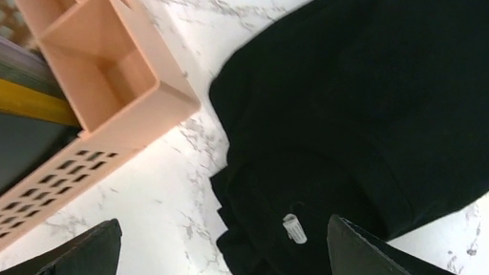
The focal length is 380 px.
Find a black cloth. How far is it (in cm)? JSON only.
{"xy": [381, 94], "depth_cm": 24.2}
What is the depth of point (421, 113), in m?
0.241
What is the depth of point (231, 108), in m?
0.296
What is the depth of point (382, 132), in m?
0.245
